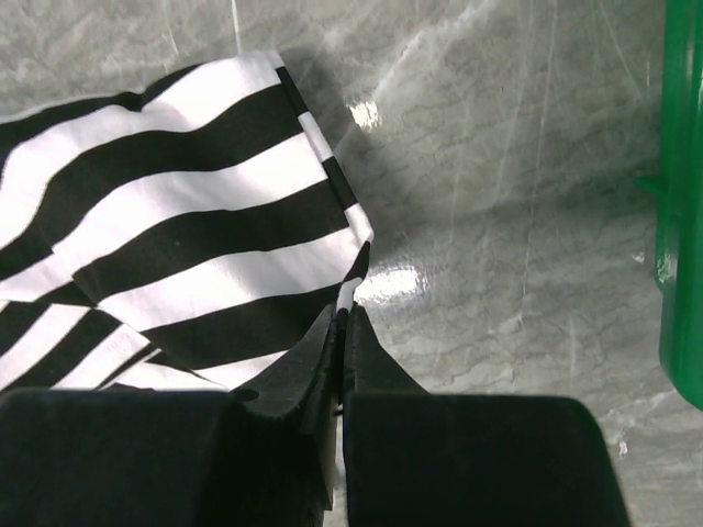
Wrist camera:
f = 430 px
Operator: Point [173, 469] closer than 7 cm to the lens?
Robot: Yes
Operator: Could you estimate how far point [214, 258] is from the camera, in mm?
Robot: 163 mm
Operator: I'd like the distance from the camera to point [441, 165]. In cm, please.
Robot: 17.8 cm
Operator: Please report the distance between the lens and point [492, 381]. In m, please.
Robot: 0.209 m
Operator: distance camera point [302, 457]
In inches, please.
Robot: 2.2 in
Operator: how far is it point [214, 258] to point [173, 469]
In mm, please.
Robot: 140 mm
